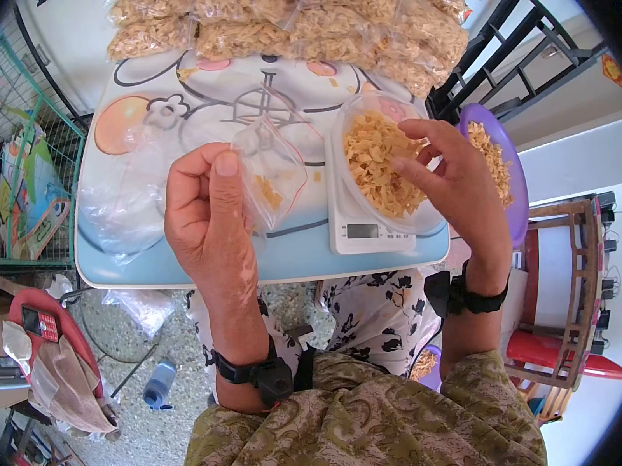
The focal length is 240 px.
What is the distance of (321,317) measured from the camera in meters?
0.83

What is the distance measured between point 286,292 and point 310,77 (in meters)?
0.67

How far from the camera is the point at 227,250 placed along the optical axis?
0.494 feet

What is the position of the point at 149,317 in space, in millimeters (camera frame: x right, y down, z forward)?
(-479, 258, 567)

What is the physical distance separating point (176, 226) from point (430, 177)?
21.5cm

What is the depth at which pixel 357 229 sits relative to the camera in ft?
0.98

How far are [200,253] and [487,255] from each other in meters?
0.24

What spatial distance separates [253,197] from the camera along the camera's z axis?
16.5 centimetres

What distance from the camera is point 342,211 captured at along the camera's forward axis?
29.1 cm

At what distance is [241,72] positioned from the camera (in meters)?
0.29

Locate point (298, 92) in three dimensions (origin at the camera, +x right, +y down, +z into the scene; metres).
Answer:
(-0.015, -0.208, 0.311)

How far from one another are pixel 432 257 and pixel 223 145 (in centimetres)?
36.5

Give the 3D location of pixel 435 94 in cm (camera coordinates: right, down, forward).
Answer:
(80.1, -87.0, 118.0)

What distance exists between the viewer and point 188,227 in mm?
149

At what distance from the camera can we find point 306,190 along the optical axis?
0.978ft

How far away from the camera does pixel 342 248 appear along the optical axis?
0.951ft
